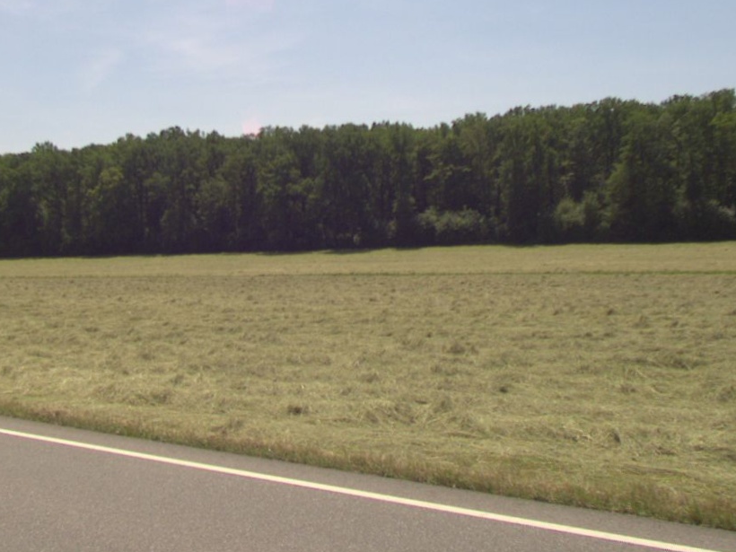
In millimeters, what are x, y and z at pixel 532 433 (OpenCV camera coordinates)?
(2326, 2211, 13425)

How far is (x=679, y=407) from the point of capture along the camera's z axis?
1591 cm

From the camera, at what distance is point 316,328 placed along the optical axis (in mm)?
35815

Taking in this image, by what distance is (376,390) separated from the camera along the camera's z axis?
17305 mm

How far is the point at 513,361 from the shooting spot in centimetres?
2190

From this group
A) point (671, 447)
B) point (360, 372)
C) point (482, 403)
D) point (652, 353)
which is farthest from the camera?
point (652, 353)

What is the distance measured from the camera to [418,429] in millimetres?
14323

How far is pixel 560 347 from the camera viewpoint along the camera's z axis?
25958mm

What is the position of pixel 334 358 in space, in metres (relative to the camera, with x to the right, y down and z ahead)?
(-1.01, 2.26, 25.38)

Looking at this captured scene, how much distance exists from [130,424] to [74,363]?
9834 mm

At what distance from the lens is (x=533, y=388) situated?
18462 mm

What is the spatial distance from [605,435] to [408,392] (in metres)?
4.88

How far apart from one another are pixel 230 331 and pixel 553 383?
59.5 ft

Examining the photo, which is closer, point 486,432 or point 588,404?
point 486,432

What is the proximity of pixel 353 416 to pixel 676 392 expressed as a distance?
6.26 m

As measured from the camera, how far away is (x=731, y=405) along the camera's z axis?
1608 cm

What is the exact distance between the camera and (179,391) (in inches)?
740

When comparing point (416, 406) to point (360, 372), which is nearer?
point (416, 406)

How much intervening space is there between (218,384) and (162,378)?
2.04 meters

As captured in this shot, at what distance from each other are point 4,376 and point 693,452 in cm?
1667

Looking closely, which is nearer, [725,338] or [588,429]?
[588,429]

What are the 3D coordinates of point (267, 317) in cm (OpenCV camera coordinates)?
(-516, 202, 4520)

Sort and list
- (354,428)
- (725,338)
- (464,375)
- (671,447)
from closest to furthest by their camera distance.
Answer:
(671,447) < (354,428) < (464,375) < (725,338)
